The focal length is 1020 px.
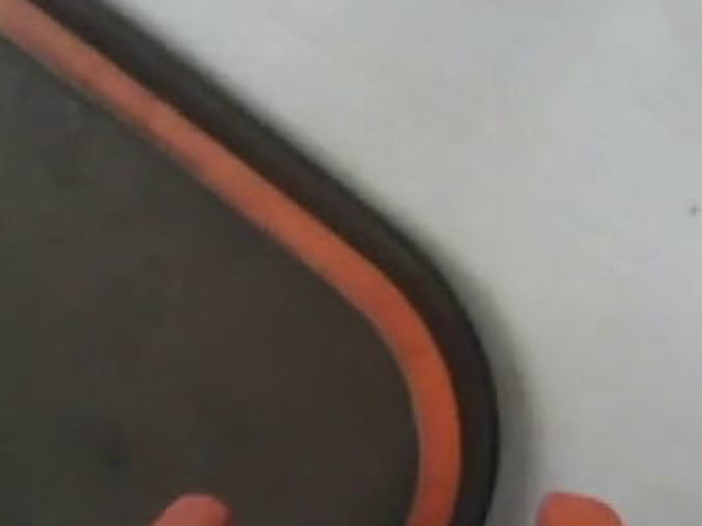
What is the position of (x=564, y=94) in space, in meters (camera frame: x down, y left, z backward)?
(-0.026, -0.033, -0.155)

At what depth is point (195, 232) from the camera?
167mm

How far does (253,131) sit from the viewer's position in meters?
0.157

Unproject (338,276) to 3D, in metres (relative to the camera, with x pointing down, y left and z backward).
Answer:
(0.002, 0.002, -0.151)

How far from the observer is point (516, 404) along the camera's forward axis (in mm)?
161

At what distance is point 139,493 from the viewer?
0.173 m

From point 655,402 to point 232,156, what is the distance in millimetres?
75

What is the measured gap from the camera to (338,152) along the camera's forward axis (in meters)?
0.163

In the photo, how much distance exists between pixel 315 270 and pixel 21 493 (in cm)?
6.6

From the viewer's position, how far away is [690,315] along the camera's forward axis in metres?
0.155

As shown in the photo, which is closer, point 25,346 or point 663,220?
point 663,220

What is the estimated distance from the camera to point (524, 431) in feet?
0.530

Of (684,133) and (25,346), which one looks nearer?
(684,133)

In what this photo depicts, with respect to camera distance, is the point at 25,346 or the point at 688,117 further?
the point at 25,346

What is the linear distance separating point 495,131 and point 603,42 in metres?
0.021

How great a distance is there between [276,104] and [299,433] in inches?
2.10

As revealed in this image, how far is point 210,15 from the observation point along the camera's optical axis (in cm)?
16.5

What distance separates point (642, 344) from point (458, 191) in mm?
37

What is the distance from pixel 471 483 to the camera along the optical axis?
154 millimetres

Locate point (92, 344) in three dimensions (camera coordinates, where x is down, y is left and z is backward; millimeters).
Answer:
(14, 43, -172)

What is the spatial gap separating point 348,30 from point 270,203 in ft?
0.102
